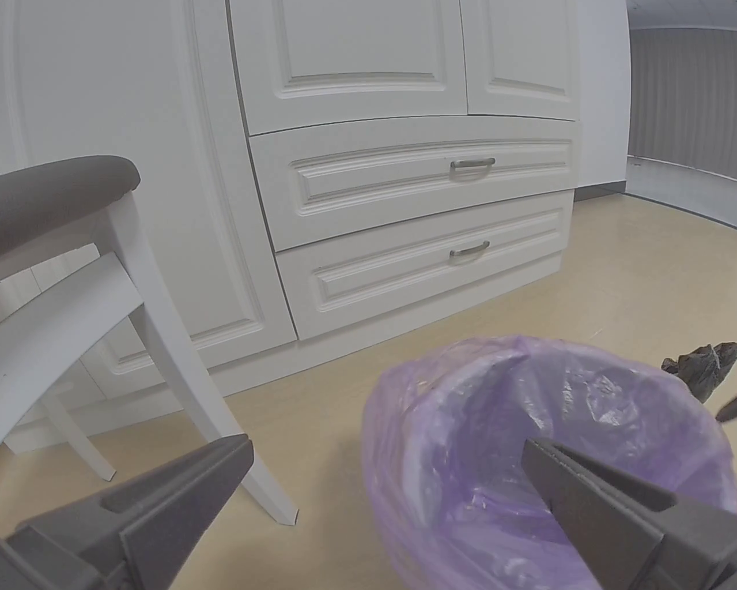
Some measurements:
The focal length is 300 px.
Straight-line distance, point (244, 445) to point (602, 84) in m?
It's about 2.335 meters.
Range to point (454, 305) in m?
It's roughly 0.712 meters from the lens.
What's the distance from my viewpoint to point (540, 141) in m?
0.584 meters or so.
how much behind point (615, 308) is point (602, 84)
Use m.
Around 0.645 meters deeper.
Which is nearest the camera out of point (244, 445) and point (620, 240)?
Looks like point (244, 445).
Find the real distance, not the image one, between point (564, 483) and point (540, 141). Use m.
That's roughly 0.747 meters.
